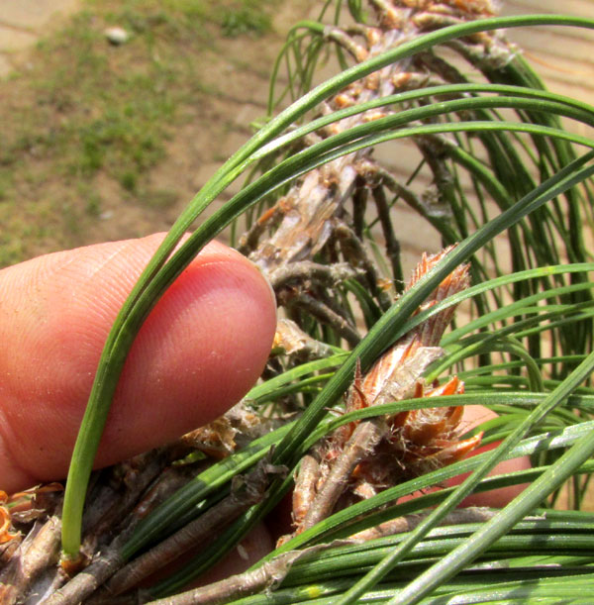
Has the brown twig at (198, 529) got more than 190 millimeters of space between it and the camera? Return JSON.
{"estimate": false}
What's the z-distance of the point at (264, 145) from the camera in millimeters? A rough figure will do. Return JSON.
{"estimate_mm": 82}
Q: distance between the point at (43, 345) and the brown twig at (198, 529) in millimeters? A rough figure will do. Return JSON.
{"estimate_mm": 22}
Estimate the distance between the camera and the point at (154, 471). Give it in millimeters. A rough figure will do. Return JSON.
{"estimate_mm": 97}
